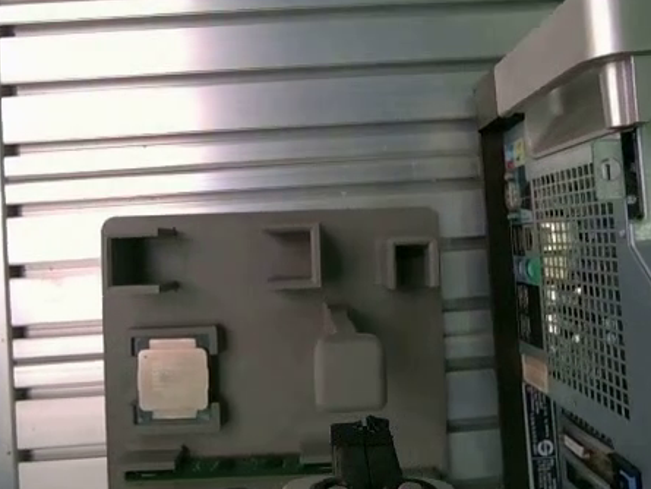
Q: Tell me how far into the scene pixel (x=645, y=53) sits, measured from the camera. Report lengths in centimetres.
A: Around 21.6 centimetres.
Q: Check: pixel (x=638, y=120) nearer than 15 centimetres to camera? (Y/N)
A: N.
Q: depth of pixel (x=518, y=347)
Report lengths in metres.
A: Around 0.367 metres.
